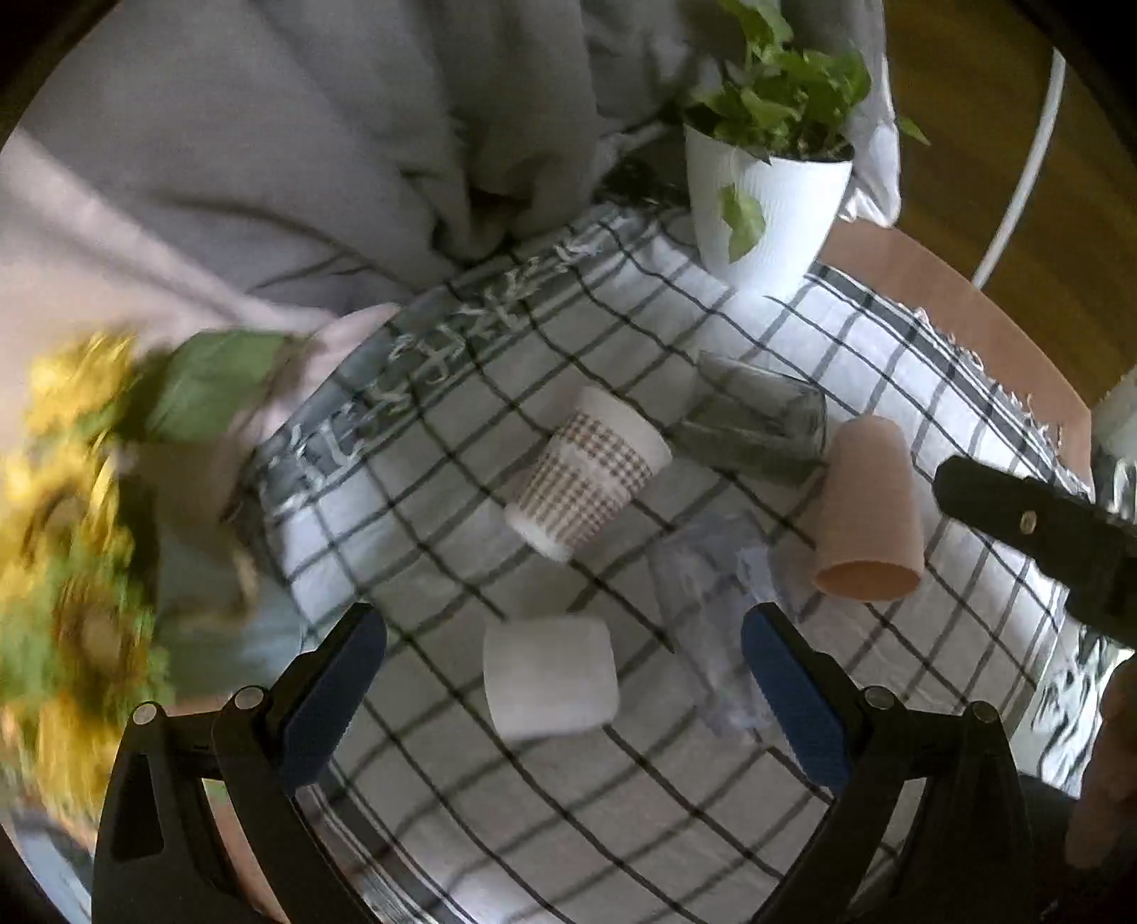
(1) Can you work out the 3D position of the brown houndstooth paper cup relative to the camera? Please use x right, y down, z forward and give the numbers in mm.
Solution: [23, -17, 245]
